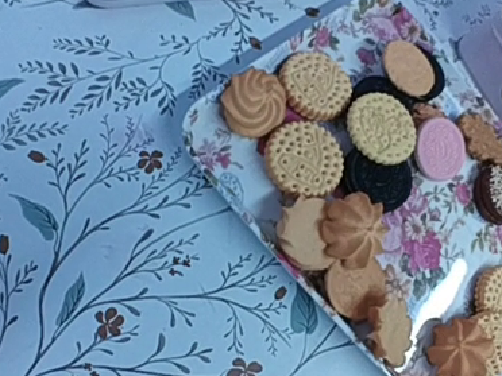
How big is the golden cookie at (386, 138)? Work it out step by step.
Real span ≈ 4.6 cm
Edge pixels: (365, 96), (398, 162)
Apparent span = √((398 − 365)² + (162 − 96)²) = 74 px
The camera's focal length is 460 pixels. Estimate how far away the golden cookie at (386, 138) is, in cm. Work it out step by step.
Depth = focal length × real span / apparent span = 460 × 4.6 / 74 = 28.6 cm
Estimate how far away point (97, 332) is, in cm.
20.8
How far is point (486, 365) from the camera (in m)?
0.269
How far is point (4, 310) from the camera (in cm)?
19.3
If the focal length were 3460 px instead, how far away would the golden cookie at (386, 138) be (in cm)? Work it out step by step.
Depth = focal length × real span / apparent span = 3460 × 4.6 / 74 = 215.1 cm
